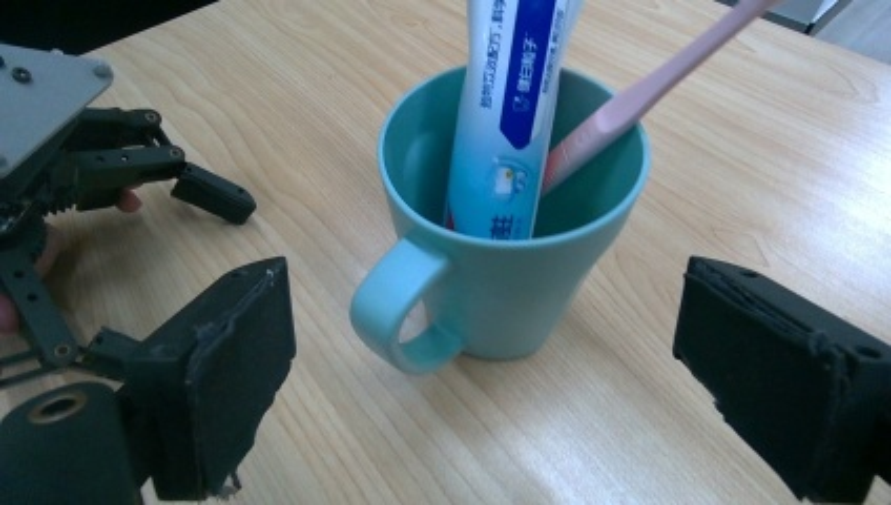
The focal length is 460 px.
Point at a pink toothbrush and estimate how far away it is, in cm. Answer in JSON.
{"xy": [620, 112], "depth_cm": 14.2}
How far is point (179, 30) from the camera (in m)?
0.398
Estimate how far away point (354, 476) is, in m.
0.185
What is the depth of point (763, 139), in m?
0.281
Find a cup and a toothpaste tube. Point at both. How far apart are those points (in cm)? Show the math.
Cup: at (492, 287), depth ≈ 14.2 cm
Toothpaste tube: at (522, 28), depth ≈ 13.0 cm
Difference across the image ≈ 7.5 cm
Depth difference = 14.2 − 13.0 = 1.2 cm
Total distance = √(difference across the image² + depth difference²) = √(7.5² + 1.2²) = 7.6 cm
